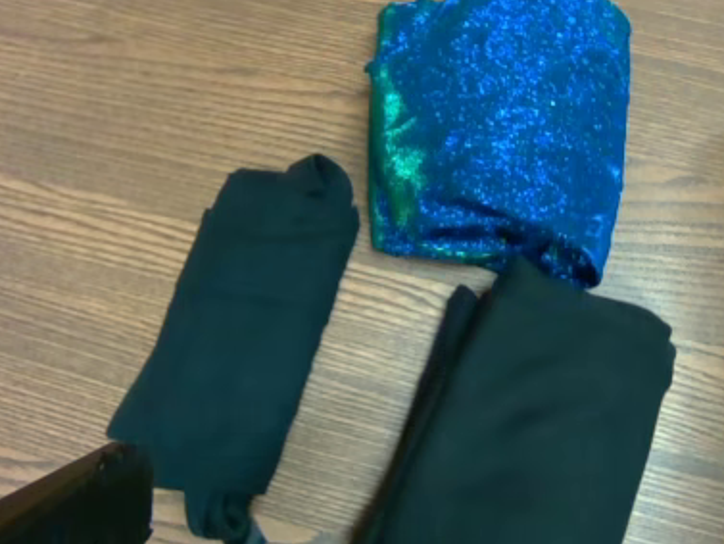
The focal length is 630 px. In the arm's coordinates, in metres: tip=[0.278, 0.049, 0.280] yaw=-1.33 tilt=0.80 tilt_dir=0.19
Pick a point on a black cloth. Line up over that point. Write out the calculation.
Black cloth: pixel (212, 398)
Where the gripper would land: (417, 476)
Error right in the picture ~ -0.117 m
Error up in the picture ~ 0.040 m
Picture right, in the arm's axes = (cos(yaw), sin(yaw)) = (cos(-1.33), sin(-1.33)) = (0.238, -0.971)
Picture up, in the arm's axes = (-sin(yaw), cos(yaw)) = (0.971, 0.238)
Move = error right * picture right + error up * picture up = -0.117 * (0.238, -0.971) + 0.040 * (0.971, 0.238) = (0.011, 0.123) m
Target = tip + move = (0.278, 0.049) + (0.011, 0.123) = (0.289, 0.172) m
Distance to move = sqrt(0.011**2 + 0.123**2) = 0.123 m
Lined up already (within 0.02 m)? 0.123 >= 0.02, so no
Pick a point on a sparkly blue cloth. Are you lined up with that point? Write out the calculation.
Sparkly blue cloth: pixel (498, 70)
Where the gripper would land: (417, 476)
Error right in the picture ~ 0.041 m
Error up in the picture ~ 0.231 m
Picture right, in the arm's axes = (cos(yaw), sin(yaw)) = (cos(-1.33), sin(-1.33)) = (0.238, -0.971)
Picture up, in the arm's axes = (-sin(yaw), cos(yaw)) = (0.971, 0.238)
Move = error right * picture right + error up * picture up = 0.041 * (0.238, -0.971) + 0.231 * (0.971, 0.238) = (0.234, 0.015) m
Target = tip + move = (0.278, 0.049) + (0.234, 0.015) = (0.512, 0.064) m
Distance to move = sqrt(0.234**2 + 0.015**2) = 0.234 m
Lined up (within 0.02 m)? 0.234 >= 0.02, so no
